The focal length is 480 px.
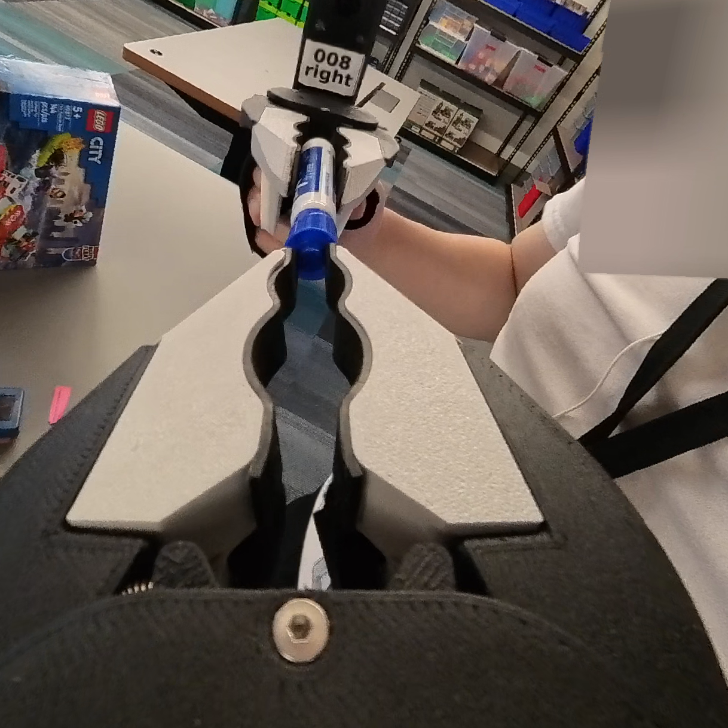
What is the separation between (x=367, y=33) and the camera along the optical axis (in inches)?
10.70

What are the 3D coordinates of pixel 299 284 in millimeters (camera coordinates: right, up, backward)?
(-302, 370, -2095)

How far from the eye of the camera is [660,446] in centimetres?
25.0

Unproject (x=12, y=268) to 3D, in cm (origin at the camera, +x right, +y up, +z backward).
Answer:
(-49.0, 13.5, -60.6)

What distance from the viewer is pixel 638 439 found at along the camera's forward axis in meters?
0.257

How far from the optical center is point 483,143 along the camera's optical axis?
179.67 inches

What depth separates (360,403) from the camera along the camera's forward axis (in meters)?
0.084

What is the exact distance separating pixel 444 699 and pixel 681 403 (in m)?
0.246

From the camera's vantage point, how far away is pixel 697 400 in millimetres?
244

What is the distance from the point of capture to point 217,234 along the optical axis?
0.864 meters

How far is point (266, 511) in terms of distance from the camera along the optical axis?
0.080m

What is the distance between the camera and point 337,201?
19.8 centimetres

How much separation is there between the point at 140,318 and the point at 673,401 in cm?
63.4

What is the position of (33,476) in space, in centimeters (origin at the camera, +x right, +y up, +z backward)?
(-4.9, -1.6, -6.9)
